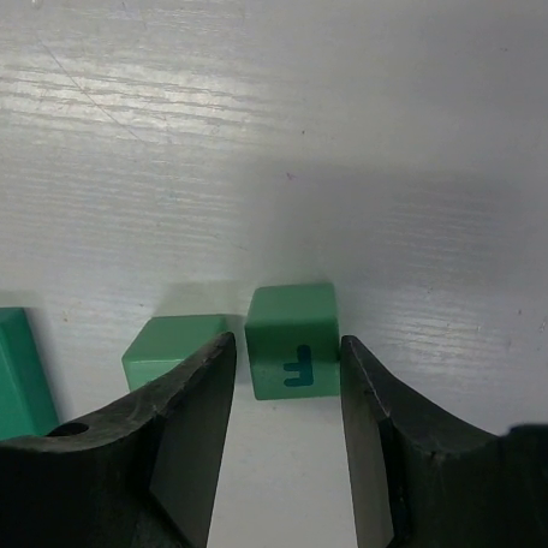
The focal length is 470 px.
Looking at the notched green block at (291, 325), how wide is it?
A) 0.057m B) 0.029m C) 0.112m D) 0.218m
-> B)
